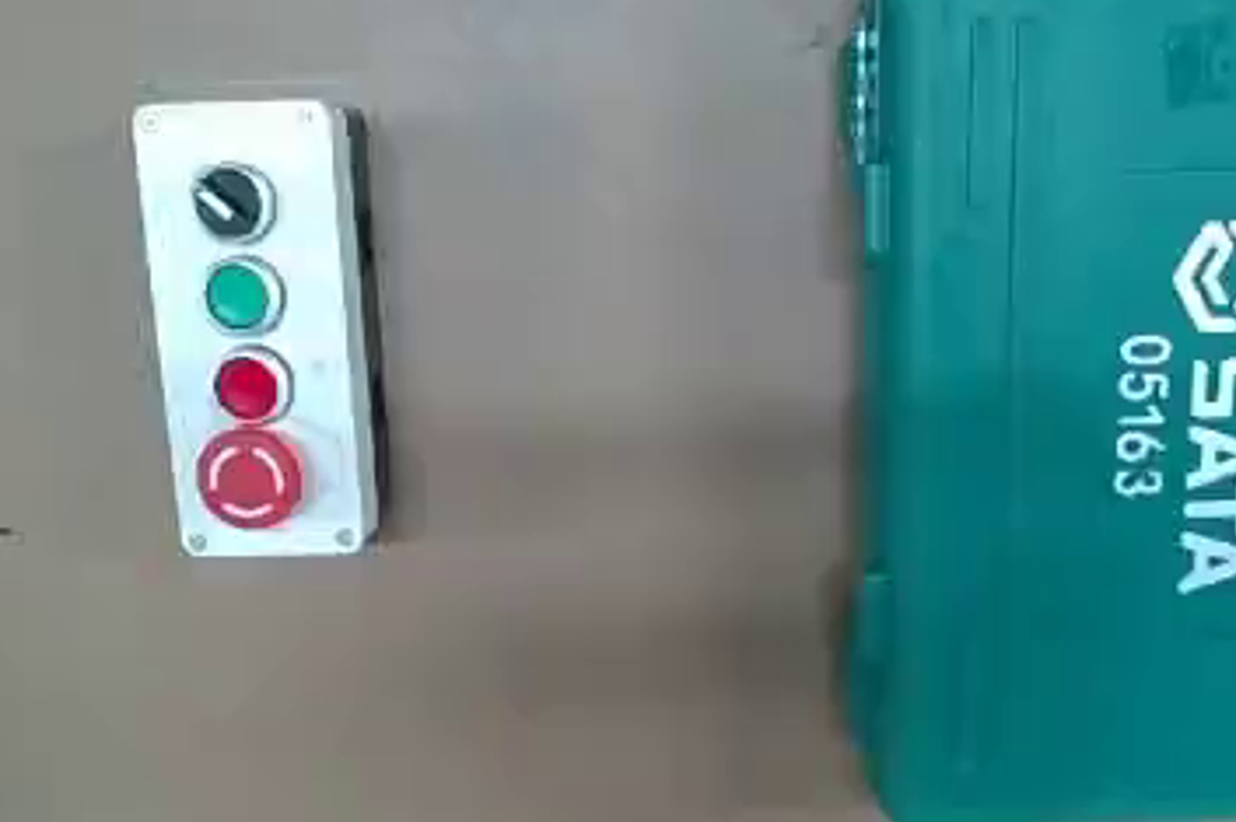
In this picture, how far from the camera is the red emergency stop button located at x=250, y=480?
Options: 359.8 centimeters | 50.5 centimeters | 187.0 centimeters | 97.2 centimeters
50.5 centimeters
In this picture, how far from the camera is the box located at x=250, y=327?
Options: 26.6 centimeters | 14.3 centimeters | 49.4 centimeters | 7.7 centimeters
49.4 centimeters
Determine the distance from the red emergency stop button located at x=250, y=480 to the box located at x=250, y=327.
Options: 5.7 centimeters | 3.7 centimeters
5.7 centimeters
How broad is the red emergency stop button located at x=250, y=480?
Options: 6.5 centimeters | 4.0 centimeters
4.0 centimeters
